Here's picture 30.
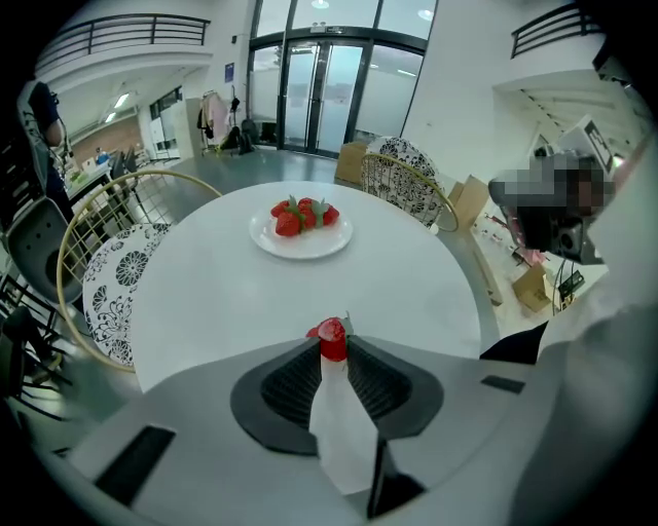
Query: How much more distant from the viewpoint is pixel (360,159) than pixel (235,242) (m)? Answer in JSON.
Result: {"value_m": 1.727}
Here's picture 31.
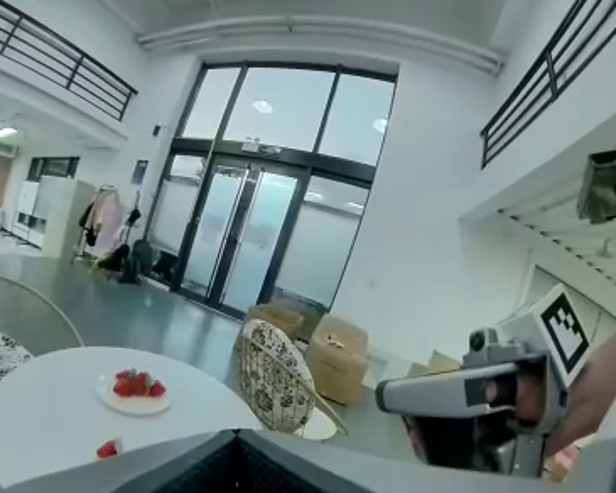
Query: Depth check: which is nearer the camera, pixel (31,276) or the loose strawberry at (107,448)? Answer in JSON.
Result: {"value": "loose strawberry at (107,448)"}
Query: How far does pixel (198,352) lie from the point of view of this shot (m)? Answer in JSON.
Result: {"value_m": 2.232}
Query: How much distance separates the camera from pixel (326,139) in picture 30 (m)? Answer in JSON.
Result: {"value_m": 2.773}
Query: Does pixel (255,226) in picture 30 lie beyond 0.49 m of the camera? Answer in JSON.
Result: {"value": false}
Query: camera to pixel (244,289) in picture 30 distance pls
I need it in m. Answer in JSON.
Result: {"value_m": 0.150}
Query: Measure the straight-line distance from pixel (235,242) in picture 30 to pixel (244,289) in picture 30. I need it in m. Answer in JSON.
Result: {"value_m": 0.078}
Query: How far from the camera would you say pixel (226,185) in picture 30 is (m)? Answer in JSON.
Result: {"value_m": 1.904}
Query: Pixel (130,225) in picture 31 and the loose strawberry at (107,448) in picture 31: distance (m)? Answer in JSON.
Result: {"value_m": 4.213}
